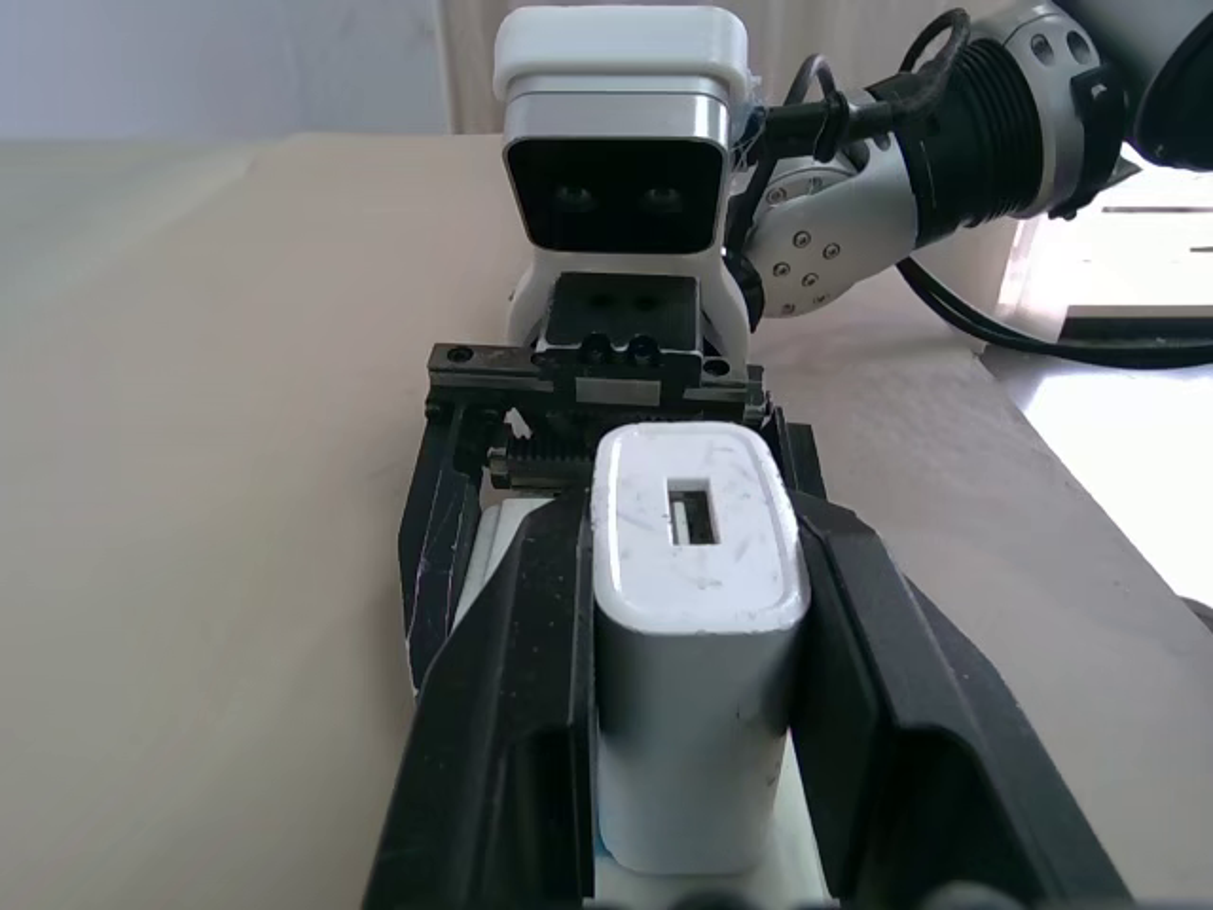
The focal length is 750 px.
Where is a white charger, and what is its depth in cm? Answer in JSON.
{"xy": [690, 643], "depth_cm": 7.1}
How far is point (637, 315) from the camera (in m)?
0.17
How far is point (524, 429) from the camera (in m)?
0.18
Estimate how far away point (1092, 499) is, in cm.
23.2
